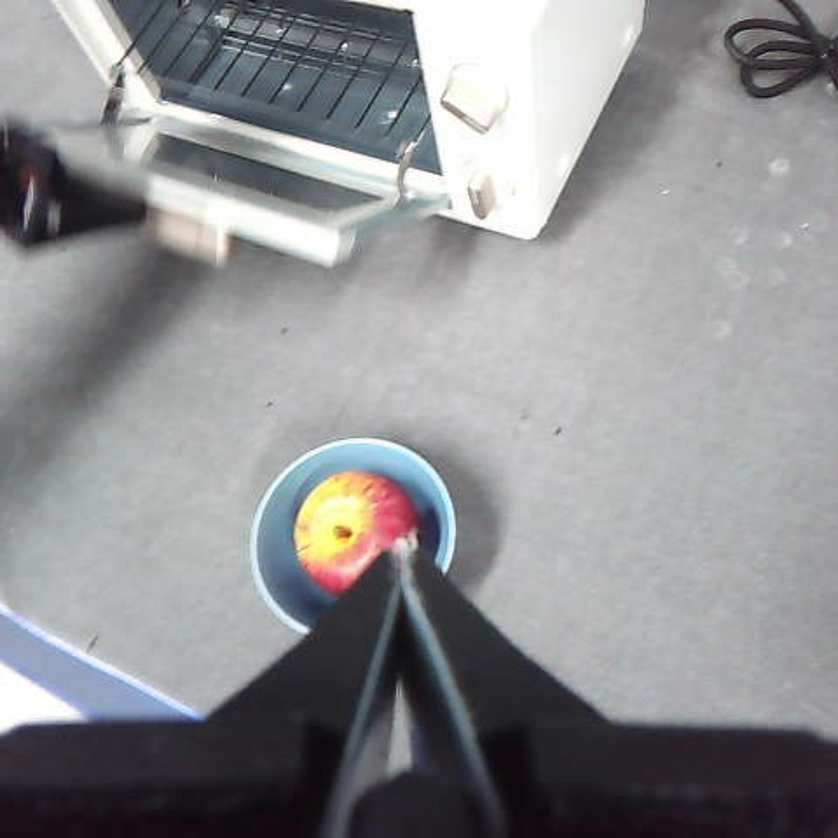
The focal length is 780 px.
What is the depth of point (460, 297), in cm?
57.3
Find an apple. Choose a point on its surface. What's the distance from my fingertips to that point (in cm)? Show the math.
Where the fingertips would meet: at (404, 568), depth ≈ 13.4 cm
Apple: at (353, 515), depth ≈ 45.4 cm
Forward = object depth - fingertip depth = 45.4 - 13.4 = 32.0 cm
Right of the fingertips ≈ -3.0 cm
Down from the fingertips ≈ 3.2 cm
Total distance = √(forward² + right² + down²) = √(32.0² + (-3.0)² + 3.2²) = 32.3 cm
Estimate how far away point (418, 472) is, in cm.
47.9
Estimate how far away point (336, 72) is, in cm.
61.6
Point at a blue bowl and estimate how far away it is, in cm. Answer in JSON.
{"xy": [292, 594], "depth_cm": 46.1}
